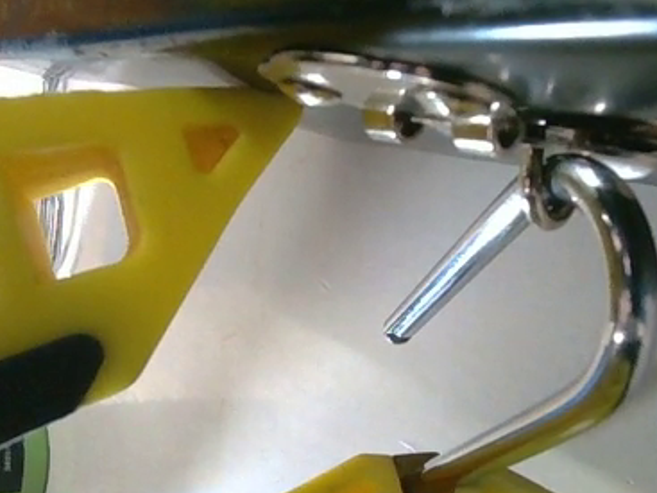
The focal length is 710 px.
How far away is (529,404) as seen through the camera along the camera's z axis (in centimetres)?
12.9

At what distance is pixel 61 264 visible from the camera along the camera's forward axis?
1.159 feet

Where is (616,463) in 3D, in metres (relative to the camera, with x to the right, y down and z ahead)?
(0.048, 0.036, 0.113)

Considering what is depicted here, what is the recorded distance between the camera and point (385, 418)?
161mm

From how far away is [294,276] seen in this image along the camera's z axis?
0.640 ft

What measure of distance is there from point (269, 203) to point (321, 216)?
0.027m

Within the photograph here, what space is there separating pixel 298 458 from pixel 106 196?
0.174 metres

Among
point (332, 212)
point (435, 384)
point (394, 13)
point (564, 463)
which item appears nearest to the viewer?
point (394, 13)

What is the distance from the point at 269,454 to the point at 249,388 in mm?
21

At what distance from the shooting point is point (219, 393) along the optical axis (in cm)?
22.3

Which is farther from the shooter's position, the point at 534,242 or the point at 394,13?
the point at 534,242

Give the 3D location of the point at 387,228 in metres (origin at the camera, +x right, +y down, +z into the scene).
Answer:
(0.014, -0.004, 0.166)

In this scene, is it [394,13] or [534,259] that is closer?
[394,13]

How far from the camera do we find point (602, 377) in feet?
0.226

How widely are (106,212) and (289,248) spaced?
0.143 metres

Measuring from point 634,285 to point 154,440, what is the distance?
0.219 metres

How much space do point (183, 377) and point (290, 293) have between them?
0.220 feet

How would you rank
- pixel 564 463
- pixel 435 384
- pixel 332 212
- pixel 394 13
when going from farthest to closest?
pixel 332 212, pixel 435 384, pixel 564 463, pixel 394 13

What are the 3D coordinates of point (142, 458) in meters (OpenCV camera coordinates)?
(-0.066, 0.076, 0.263)

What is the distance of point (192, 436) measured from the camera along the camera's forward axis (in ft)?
0.767

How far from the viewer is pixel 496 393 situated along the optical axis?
135 millimetres

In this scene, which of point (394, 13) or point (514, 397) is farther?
point (514, 397)

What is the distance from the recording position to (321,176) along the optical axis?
0.622ft
